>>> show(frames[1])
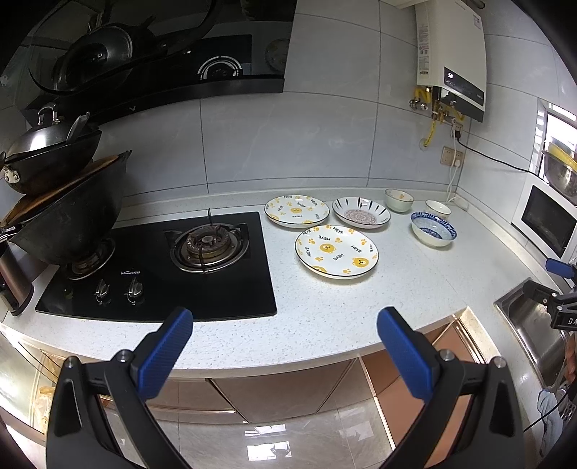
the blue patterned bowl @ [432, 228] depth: 71 centimetres
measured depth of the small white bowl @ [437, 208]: 79 centimetres
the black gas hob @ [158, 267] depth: 51 centimetres
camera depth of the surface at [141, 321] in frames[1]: 37 centimetres
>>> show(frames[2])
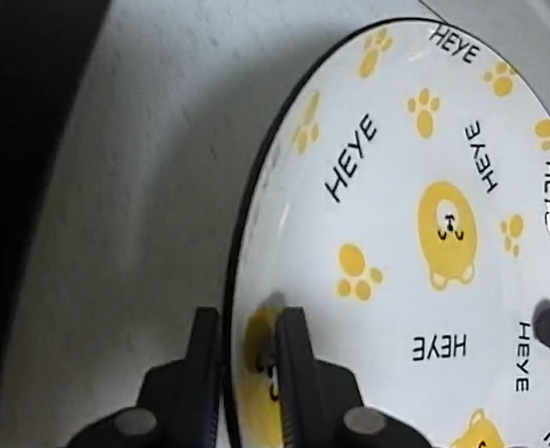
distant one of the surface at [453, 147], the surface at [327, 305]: the surface at [453, 147]
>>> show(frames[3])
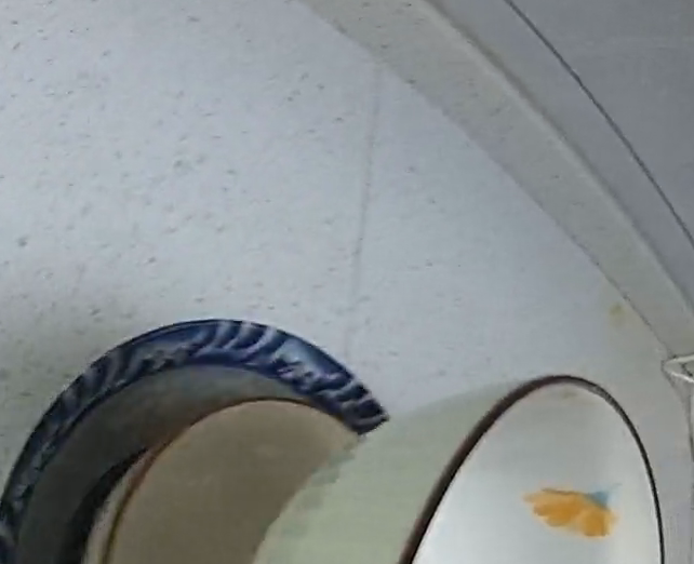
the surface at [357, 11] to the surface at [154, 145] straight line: 21 centimetres
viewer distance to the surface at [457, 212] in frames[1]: 88 centimetres
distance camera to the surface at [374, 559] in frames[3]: 10 centimetres
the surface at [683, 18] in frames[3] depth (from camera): 40 centimetres
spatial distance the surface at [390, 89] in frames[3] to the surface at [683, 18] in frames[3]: 22 centimetres
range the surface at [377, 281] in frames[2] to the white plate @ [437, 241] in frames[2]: 4 centimetres
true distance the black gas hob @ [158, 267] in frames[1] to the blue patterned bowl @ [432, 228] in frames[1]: 93 centimetres
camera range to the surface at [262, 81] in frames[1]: 52 centimetres
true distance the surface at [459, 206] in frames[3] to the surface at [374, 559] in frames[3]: 38 centimetres
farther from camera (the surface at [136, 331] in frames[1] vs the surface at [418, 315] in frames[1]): the surface at [418, 315] in frames[1]
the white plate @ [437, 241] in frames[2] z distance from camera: 19 centimetres
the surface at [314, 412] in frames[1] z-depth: 78 centimetres
